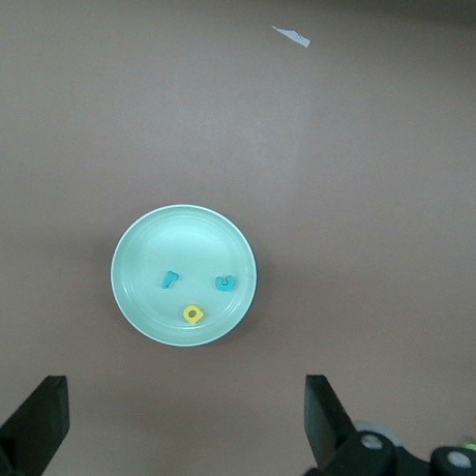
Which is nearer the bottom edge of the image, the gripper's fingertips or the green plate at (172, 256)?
the gripper's fingertips
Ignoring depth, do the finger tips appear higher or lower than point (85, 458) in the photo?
higher
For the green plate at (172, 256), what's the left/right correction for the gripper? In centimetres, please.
4.8 to the left
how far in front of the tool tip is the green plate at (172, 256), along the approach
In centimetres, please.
39.9
